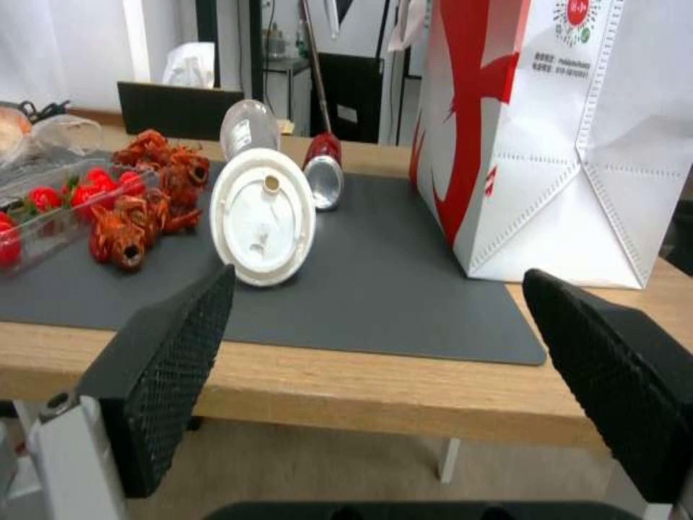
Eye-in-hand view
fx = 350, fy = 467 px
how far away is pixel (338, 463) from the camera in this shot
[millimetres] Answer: 1132 millimetres.
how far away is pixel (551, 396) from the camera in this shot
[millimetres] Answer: 249 millimetres.
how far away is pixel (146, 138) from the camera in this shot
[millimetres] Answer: 558 millimetres.
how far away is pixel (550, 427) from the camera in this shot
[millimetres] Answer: 238 millimetres.
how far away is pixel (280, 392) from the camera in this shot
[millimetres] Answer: 238 millimetres.
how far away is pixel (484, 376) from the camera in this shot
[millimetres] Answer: 260 millimetres.
